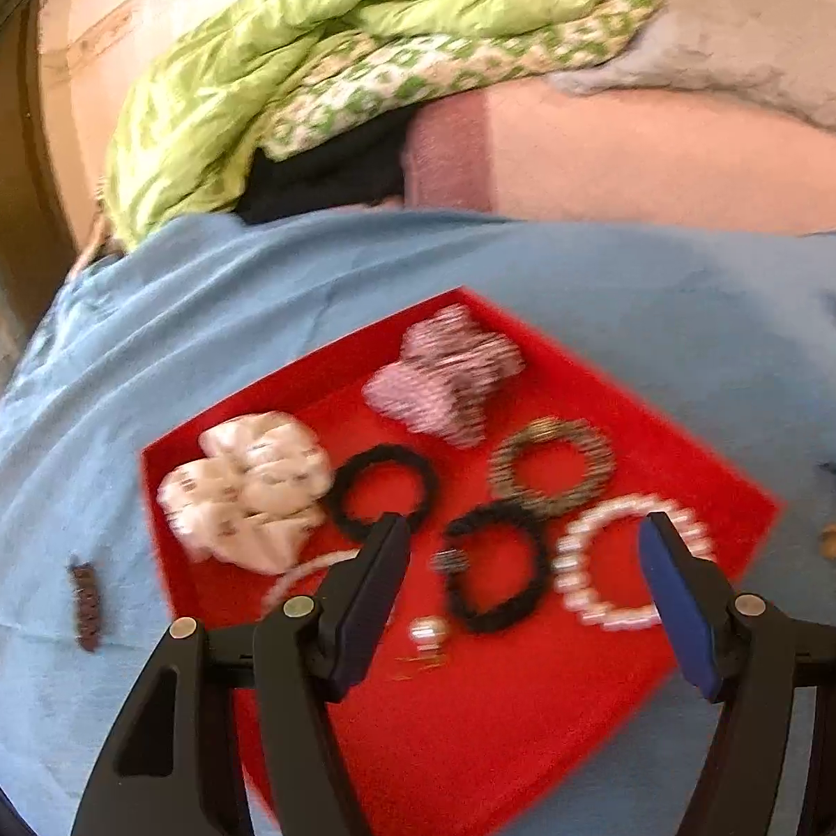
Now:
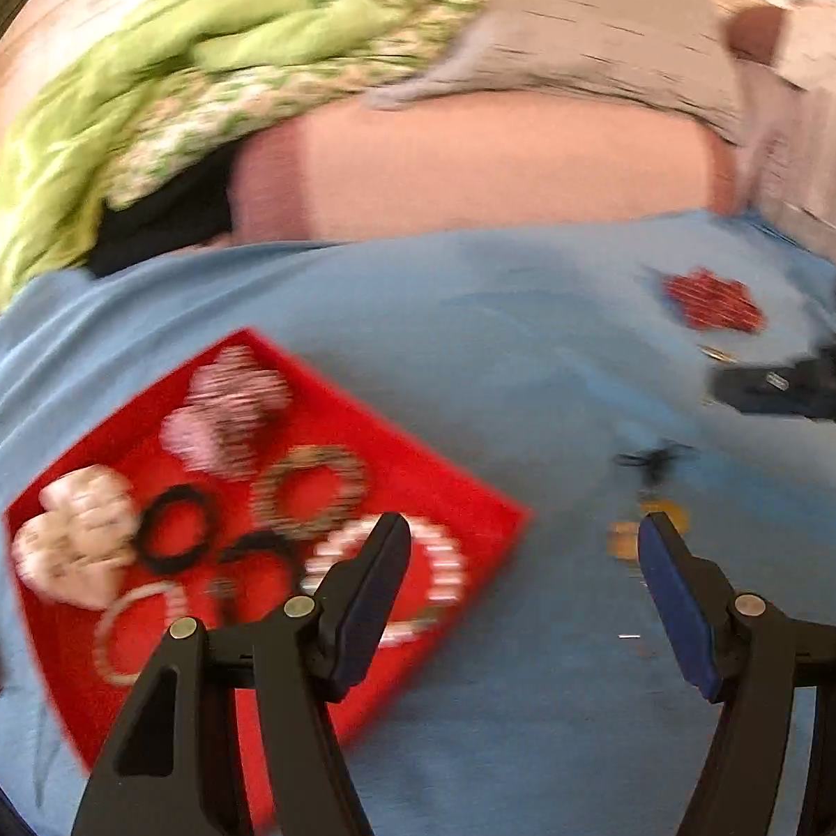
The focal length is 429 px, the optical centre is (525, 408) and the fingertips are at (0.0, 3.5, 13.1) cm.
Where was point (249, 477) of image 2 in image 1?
[481, 444]
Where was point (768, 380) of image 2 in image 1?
out of view
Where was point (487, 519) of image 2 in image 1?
[738, 509]
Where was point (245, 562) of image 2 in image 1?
[475, 535]
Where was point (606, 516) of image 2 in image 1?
[816, 519]
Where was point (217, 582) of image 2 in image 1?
[442, 554]
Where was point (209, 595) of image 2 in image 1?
[431, 567]
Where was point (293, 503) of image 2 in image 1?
[532, 476]
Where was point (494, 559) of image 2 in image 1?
[750, 548]
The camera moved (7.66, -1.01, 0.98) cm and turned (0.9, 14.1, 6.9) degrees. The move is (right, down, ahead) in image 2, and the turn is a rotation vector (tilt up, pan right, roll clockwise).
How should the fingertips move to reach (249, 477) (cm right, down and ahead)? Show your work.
In image 1: (481, 444)
Lens distortion: too large to triangulate
Depth by eye ≈ 19.8 cm
Right of the camera ≈ -15.1 cm
Down from the camera ≈ 3.8 cm
Offset = (right, down, depth) - fingertips = (-15.1, 3.8, 19.8) - (0.0, 3.5, 13.1) = (-15.1, 0.3, 6.7) cm
Would the fingertips close on that exact spot? no
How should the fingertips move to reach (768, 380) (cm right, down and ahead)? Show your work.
In image 1: out of view, so can't triangulate
Depth by eye ≈ 17.0 cm
Right of the camera ≈ 10.9 cm
Down from the camera ≈ -1.2 cm
Offset = (right, down, depth) - fingertips = (10.9, -1.2, 17.0) - (0.0, 3.5, 13.1) = (10.9, -4.7, 3.9) cm
Would the fingertips close on that exact spot? no
